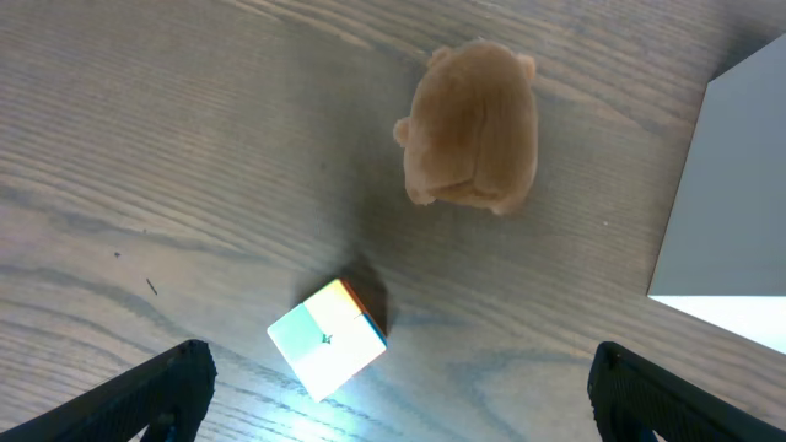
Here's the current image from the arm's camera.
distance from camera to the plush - 22.5 centimetres.
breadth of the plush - 9.7 centimetres.
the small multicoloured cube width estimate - 5.0 centimetres.
